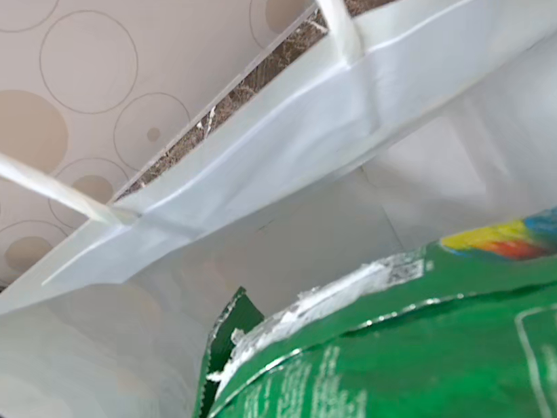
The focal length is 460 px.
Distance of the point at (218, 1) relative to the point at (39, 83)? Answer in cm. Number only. 21.7
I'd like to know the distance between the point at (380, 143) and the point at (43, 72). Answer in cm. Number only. 47.0
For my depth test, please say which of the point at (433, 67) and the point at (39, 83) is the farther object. point at (39, 83)
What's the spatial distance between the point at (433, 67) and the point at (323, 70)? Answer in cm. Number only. 2.7
